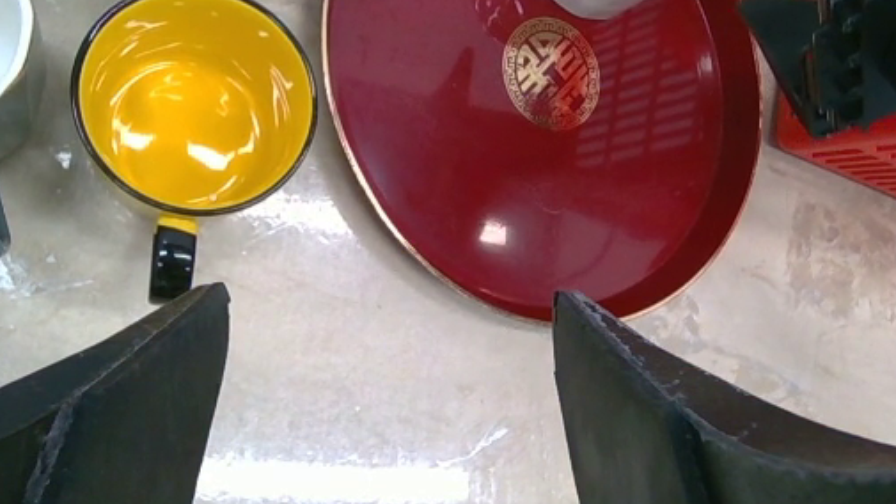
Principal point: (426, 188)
> Can you work out the 3D position of the yellow mug relative to the camera? Please use x forward, y left, z up and give the numbers in centimetres.
(30.9, 10.5, 4.8)
